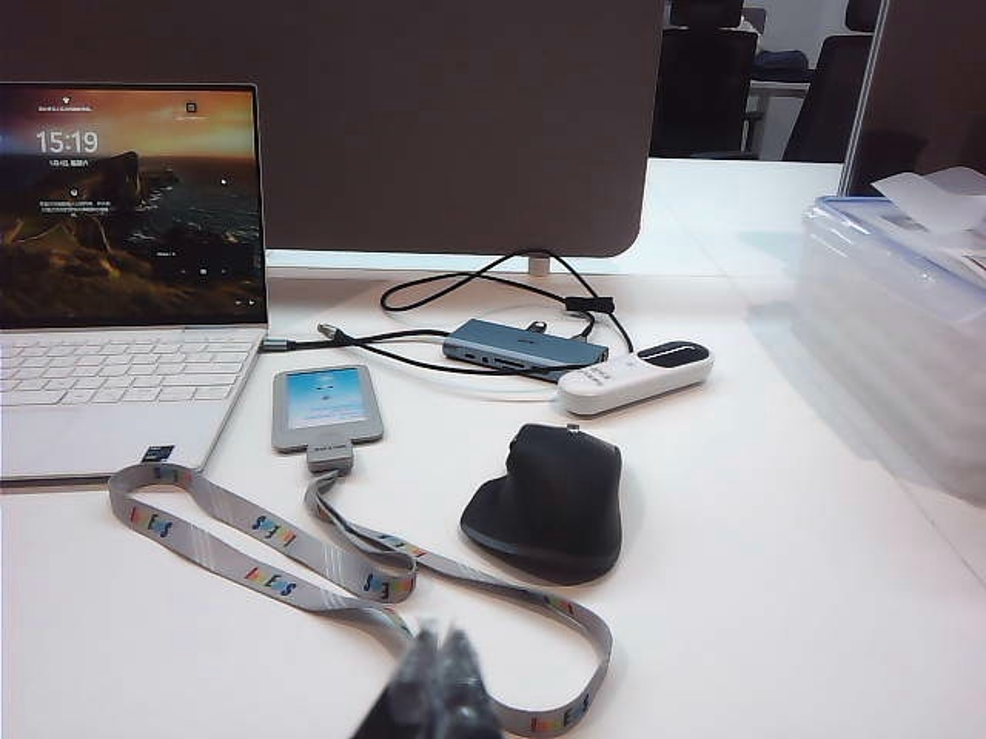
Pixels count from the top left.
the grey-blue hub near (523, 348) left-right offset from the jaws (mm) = right by 17
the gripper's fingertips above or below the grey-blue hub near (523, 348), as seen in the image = below
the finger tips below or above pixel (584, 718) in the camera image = above
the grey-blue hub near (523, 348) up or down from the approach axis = down
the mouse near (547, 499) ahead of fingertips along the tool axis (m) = 0.196
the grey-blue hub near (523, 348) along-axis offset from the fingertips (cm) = 40.3
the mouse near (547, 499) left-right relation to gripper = right
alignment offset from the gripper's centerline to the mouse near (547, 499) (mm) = right by 27, then down by 152
